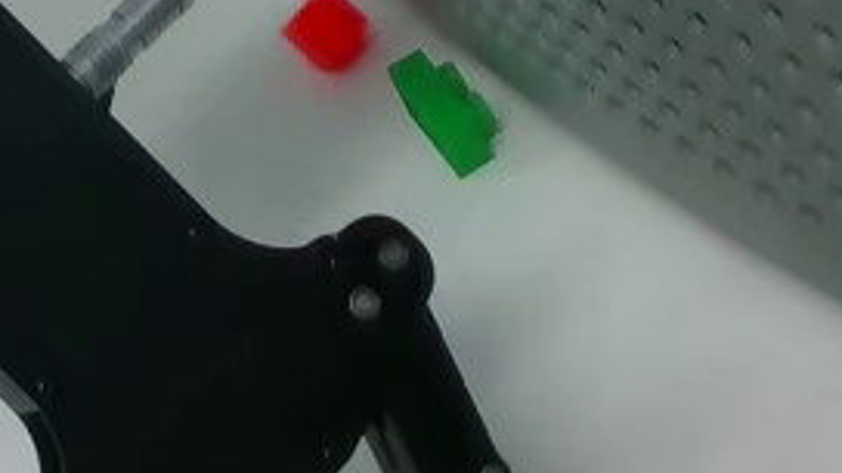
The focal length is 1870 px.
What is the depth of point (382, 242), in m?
0.294
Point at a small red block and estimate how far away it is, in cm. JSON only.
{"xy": [326, 23], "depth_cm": 47.3}
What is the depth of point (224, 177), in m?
0.471
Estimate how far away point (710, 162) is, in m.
0.339
